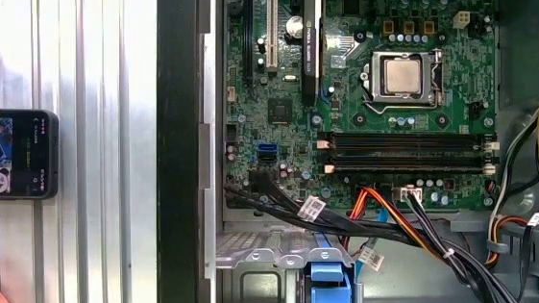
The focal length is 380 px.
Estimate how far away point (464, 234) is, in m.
0.356
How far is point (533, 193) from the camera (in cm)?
35.5
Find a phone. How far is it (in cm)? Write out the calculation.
Pixel: (26, 154)
Edge pixels: (29, 110), (29, 199)
Size in the image = 199 − 110 = 89 px
Real size ≈ 7.9 cm
Depth = focal length × real size / size in the image = 380 × 7.9 / 89 = 33.7 cm
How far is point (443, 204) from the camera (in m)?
0.338
